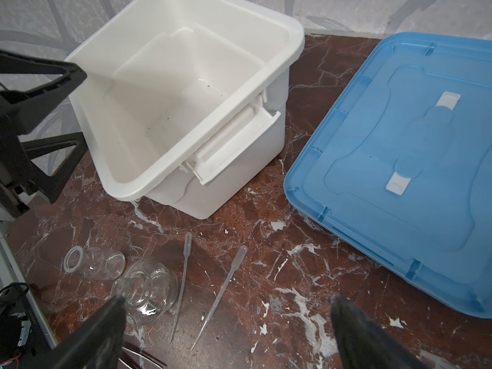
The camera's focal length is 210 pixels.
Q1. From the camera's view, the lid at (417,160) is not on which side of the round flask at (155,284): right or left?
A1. left

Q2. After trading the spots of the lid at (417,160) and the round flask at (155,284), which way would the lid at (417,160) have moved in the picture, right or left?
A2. left

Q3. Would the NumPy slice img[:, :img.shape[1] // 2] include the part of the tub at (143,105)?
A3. yes

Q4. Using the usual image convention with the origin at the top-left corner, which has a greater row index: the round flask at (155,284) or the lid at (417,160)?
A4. the round flask

